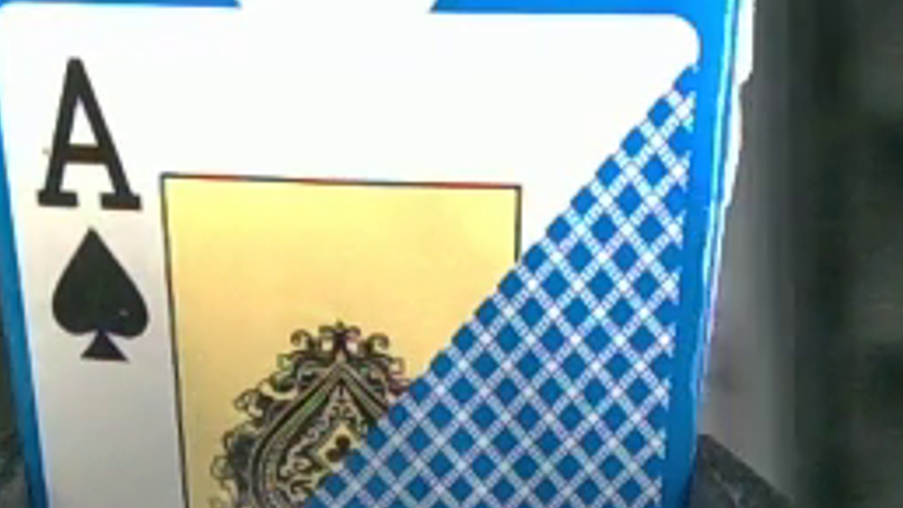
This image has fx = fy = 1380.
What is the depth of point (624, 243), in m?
0.117
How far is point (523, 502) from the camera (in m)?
0.128
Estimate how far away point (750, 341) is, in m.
0.178
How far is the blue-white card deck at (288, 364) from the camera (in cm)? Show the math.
Physical span ≈ 6.2 cm
Endpoints: (10, 357), (700, 376)
Span in the image = √((700 − 10)² + (376 − 357)²) = 690 px
Distance = focal length × physical span ÷ span in the image = 1380 × 6.2 ÷ 690 = 12.4 cm
